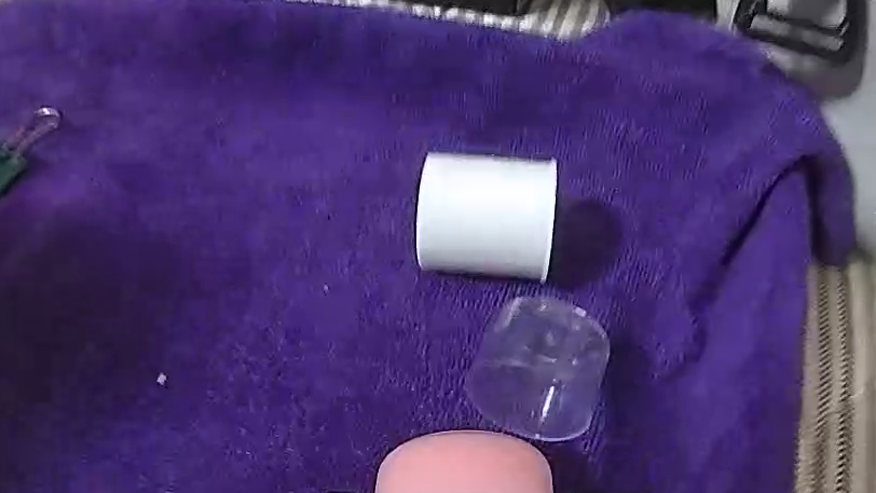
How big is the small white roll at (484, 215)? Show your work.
True size ≈ 3.2 cm
Opposite edges: (415, 210), (555, 221)
Apparent size = √((555 − 415)² + (221 − 210)²) = 140 px
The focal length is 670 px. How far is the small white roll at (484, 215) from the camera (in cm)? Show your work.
Distance = focal length × true size / apparent size = 670 × 3.2 / 140 = 15.3 cm
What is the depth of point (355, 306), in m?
0.163
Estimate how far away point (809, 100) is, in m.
0.145
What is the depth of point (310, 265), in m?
0.170
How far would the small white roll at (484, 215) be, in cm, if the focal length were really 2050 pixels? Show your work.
Distance = focal length × true size / apparent size = 2050 × 3.2 / 140 = 46.9 cm
